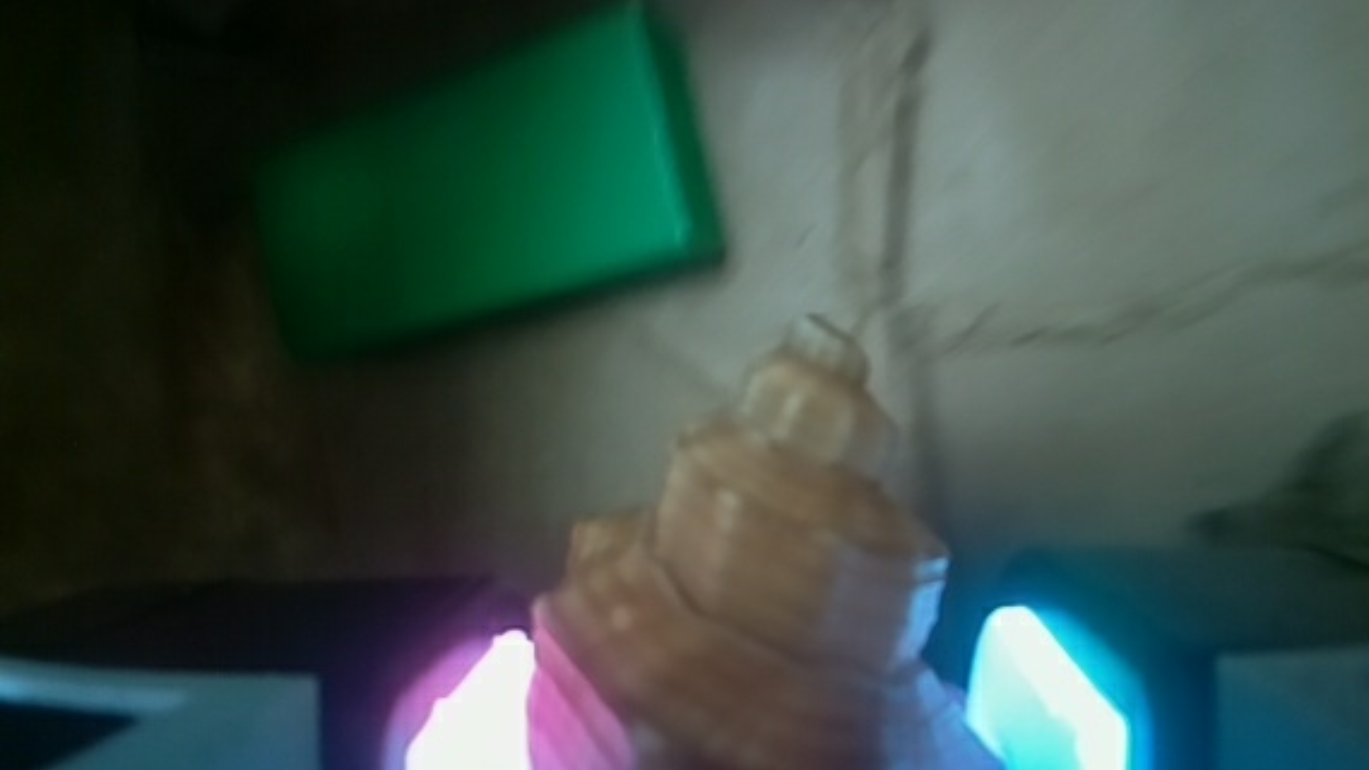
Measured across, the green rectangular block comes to three centimetres.
